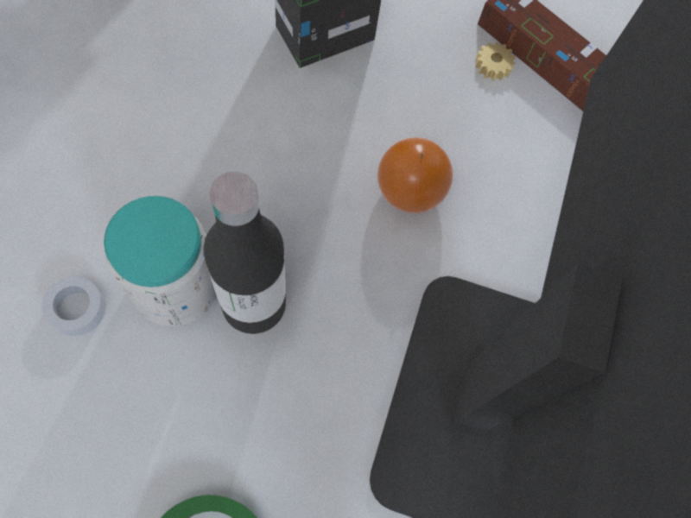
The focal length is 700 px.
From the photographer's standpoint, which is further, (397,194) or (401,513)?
(397,194)

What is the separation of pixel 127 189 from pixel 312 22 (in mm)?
245

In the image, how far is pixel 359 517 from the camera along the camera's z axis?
1.932 ft

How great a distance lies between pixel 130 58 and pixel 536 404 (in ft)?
1.79

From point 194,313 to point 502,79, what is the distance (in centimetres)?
41.4

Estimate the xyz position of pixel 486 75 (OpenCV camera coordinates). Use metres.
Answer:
(0.153, -0.198, 0.752)

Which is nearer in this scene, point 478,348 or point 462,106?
point 478,348

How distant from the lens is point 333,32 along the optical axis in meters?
0.72

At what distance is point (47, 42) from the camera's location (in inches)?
28.96

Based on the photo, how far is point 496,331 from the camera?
0.65 meters

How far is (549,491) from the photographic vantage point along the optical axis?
1.270ft

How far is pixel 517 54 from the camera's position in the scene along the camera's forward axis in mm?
766

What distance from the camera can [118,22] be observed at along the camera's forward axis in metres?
0.75

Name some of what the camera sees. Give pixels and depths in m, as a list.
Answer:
- bottle (244, 256): 0.486 m
- gear (491, 66): 0.748 m
- jar (160, 260): 0.531 m
- box (544, 45): 0.734 m

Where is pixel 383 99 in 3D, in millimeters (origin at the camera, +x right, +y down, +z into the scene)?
(40, -169, 739)

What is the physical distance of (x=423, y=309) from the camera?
0.65 metres

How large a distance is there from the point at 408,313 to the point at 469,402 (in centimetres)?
12.5

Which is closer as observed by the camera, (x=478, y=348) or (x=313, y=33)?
(x=478, y=348)
